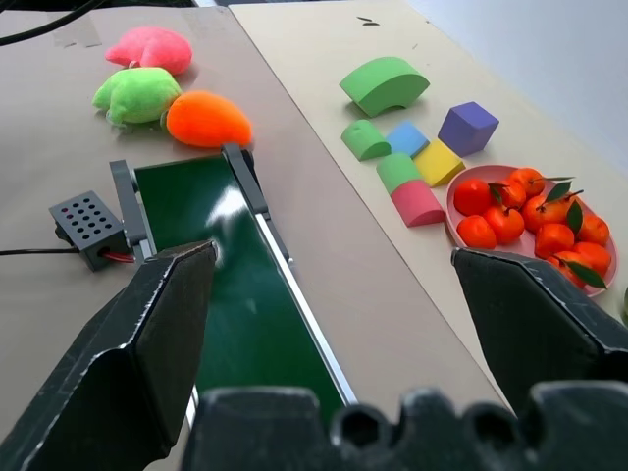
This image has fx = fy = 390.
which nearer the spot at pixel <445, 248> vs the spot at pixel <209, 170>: spot at pixel <209, 170>
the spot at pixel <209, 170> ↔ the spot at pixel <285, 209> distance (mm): 95
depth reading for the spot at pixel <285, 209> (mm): 416
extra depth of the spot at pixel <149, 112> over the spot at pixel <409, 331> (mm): 91
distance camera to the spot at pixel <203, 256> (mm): 91
